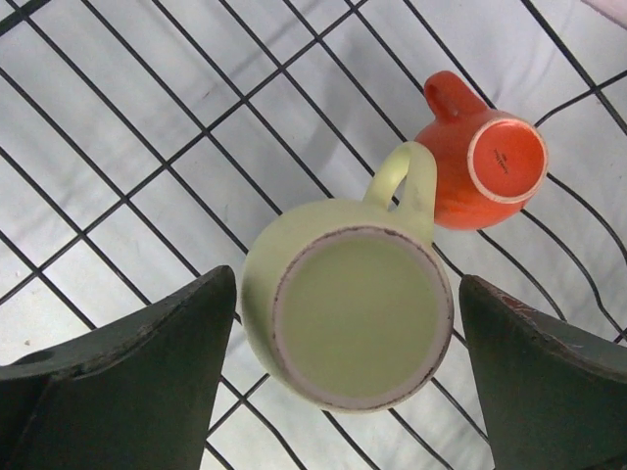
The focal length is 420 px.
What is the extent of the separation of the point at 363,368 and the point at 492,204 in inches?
3.90

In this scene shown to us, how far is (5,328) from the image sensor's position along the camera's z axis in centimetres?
23.5

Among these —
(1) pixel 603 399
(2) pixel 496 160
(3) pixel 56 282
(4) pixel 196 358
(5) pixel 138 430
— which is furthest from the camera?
(3) pixel 56 282

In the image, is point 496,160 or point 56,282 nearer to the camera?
point 496,160

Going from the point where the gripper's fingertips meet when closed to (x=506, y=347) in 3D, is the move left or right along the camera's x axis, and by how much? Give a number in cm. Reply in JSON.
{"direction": "right", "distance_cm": 3.7}

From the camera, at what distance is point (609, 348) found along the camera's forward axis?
79 mm

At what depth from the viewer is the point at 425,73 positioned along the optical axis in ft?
0.84

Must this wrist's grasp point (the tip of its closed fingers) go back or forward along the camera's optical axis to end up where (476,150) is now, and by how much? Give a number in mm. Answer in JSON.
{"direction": "forward", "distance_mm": 22}

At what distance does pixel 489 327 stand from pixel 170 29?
23.3 cm

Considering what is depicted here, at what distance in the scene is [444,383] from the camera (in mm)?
252

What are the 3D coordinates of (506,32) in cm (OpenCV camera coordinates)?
(12.5, -13.1, 26.2)

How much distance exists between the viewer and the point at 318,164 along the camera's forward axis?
251 mm

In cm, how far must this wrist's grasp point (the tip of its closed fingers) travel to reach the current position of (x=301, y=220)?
3.0

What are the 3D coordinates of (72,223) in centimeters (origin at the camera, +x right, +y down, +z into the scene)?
(-12.7, -0.6, 23.4)

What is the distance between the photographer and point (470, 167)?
0.559ft

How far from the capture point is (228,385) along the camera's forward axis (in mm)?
238

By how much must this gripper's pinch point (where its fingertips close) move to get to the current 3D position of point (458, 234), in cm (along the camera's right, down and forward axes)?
(7.9, -1.9, 10.8)

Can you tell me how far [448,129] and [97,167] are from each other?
18.7 cm

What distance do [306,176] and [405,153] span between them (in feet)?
0.28

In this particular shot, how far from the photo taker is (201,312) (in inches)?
4.75

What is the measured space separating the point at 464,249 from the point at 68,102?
9.58 inches

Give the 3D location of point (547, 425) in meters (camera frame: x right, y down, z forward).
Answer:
(0.047, 0.038, 0.080)

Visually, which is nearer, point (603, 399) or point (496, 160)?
point (603, 399)

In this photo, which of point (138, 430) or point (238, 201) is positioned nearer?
point (138, 430)

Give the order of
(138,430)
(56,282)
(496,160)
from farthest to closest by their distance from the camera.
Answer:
(56,282), (496,160), (138,430)

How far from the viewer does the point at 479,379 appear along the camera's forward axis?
0.404ft

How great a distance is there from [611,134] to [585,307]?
4.68 inches
